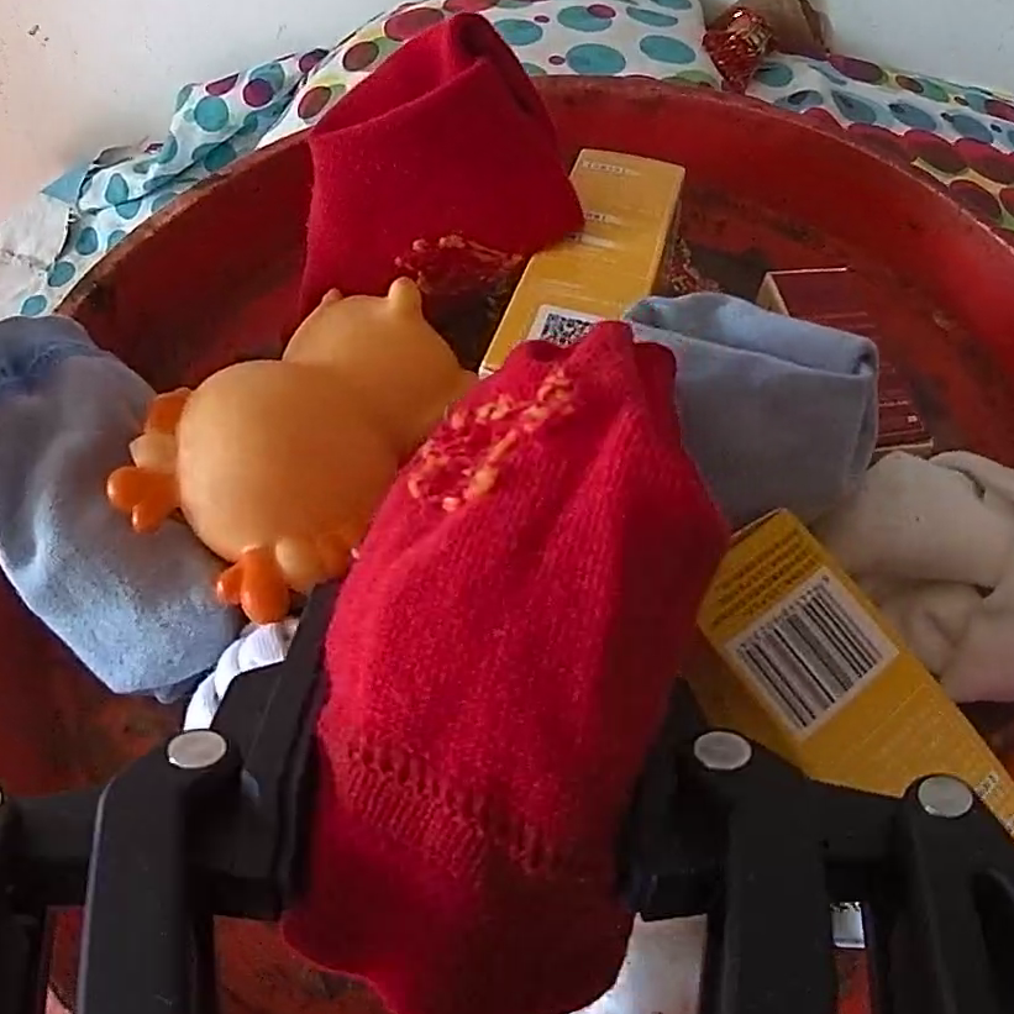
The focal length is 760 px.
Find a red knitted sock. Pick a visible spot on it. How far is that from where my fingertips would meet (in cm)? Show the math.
Where the fingertips would meet: pixel (450, 601), depth ≈ 13.1 cm
Red knitted sock: pixel (440, 175), depth ≈ 16.0 cm
Ahead = object depth − fingertip depth = 16.0 − 13.1 = 2.9 cm
Right of the fingertips ≈ -0.2 cm
Down from the fingertips ≈ -8.4 cm
Total distance = √(ahead² + right² + down²) = √(2.9² + (-0.2)² + (-8.4)²) = 8.9 cm
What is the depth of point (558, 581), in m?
0.078
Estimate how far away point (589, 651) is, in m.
0.074
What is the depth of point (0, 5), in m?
0.448
